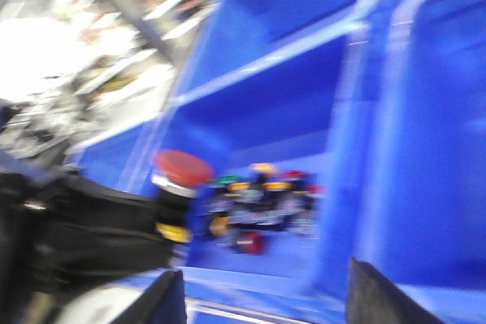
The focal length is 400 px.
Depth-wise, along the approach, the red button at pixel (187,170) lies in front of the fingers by 14.0 centimeters.
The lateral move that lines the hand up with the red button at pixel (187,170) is 4.6 centimeters left.
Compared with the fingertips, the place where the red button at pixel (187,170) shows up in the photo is higher.
